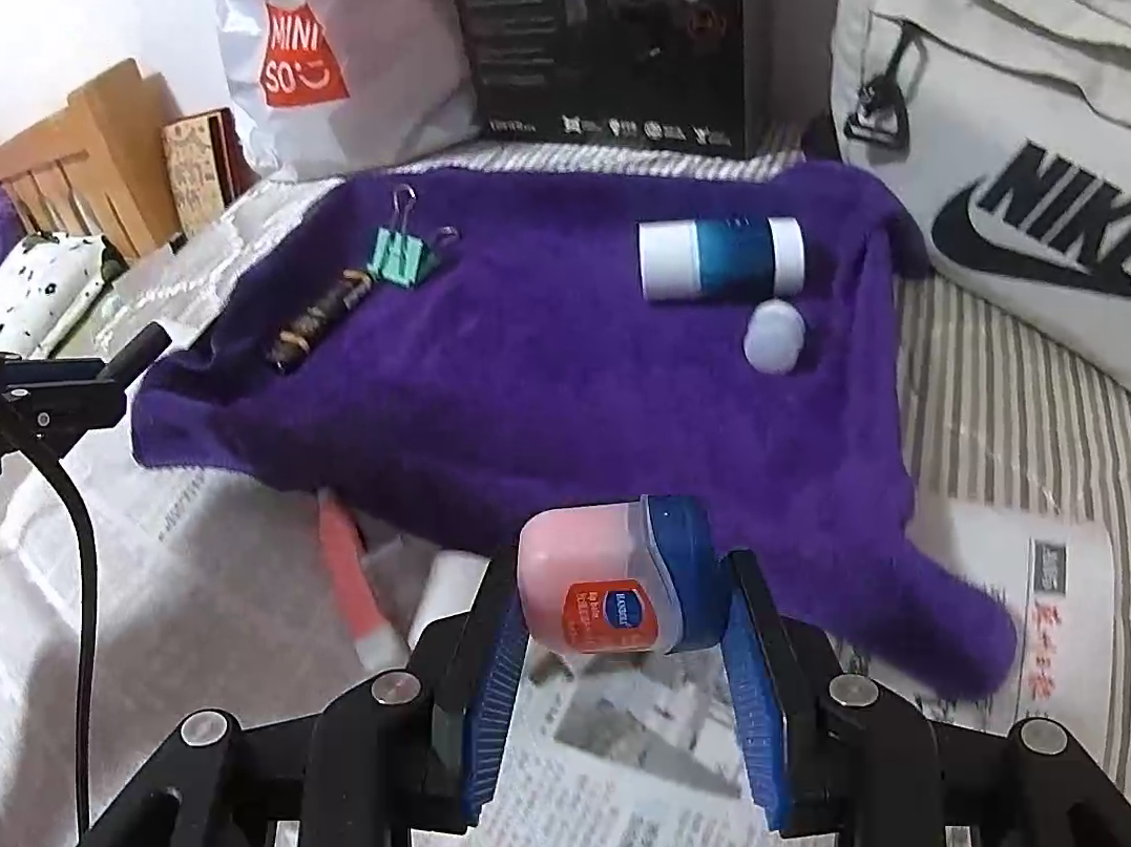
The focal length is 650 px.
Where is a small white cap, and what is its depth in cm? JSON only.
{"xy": [778, 325], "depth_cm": 26.0}
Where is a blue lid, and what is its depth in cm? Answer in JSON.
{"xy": [678, 524], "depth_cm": 10.4}
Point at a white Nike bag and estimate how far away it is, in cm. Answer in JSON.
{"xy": [1116, 141], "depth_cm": 19.7}
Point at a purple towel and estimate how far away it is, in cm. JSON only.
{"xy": [486, 396], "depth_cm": 27.9}
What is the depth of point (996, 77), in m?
0.230
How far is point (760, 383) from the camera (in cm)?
26.7
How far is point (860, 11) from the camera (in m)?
0.271
